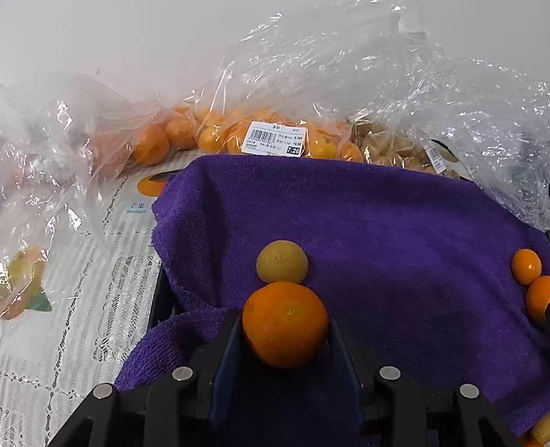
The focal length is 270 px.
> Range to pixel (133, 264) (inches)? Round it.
6in.
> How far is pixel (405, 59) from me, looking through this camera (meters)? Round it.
0.26m.
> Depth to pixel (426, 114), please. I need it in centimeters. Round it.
25cm.
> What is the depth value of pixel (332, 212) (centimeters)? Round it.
21cm.
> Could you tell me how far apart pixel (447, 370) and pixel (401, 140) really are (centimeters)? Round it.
22cm.
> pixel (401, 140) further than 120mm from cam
Yes.
